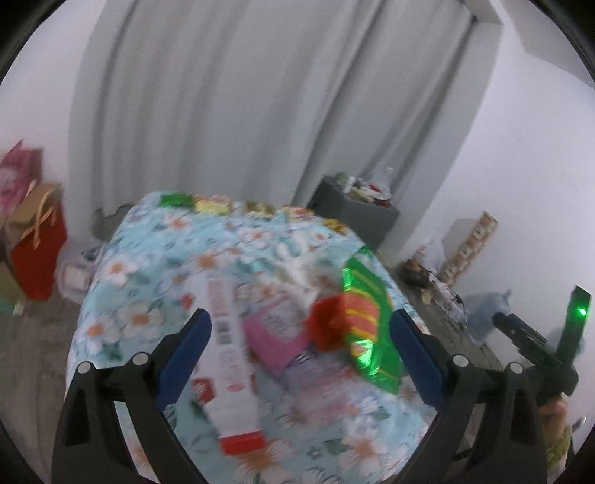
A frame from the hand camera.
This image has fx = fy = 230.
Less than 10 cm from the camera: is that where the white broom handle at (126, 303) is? Not in this picture
Give the pixel coordinates of the table. (123, 283)
Point to a foil wrapper. (366, 317)
Give a pixel on any box, and its distance along the optical axis in cm. (229, 357), 18.3 cm
